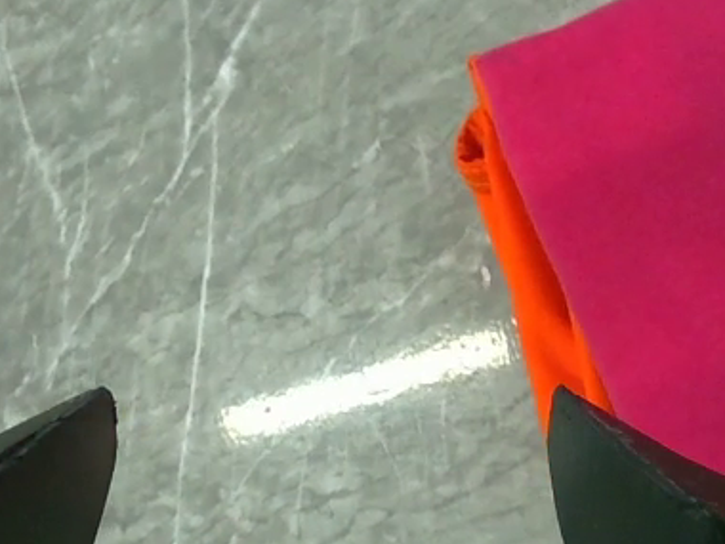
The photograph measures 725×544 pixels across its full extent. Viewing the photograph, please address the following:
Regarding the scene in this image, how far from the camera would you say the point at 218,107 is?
41.1cm

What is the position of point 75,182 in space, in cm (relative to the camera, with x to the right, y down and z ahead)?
(-17.5, -5.4, 45.6)

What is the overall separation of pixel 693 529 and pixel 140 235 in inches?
15.11

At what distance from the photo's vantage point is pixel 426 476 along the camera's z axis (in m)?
0.330

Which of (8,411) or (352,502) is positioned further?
(8,411)

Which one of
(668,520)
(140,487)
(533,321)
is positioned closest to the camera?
(668,520)

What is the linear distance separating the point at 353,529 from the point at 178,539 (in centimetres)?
10.6

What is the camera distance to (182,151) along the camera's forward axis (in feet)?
1.374

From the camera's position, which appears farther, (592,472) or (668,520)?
(592,472)

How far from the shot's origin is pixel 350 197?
0.366 m

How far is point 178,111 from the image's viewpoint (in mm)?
424

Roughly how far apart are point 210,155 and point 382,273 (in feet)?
0.410

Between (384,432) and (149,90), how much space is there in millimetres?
241

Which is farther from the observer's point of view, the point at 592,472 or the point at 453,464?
the point at 453,464

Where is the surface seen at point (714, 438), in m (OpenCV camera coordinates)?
(0.108, 0.051, 0.228)

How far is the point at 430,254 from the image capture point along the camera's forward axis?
34.2 centimetres

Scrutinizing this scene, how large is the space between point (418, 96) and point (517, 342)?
0.408 feet

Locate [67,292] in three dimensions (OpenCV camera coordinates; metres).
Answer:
(-0.177, 0.013, 0.448)

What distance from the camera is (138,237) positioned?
42.7 centimetres

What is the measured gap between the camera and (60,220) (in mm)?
459

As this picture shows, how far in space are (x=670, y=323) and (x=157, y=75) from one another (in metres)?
0.319

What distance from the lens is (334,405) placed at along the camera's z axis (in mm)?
356

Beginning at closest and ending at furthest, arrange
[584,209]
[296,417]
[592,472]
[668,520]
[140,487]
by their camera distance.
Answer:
[668,520] < [592,472] < [584,209] < [296,417] < [140,487]
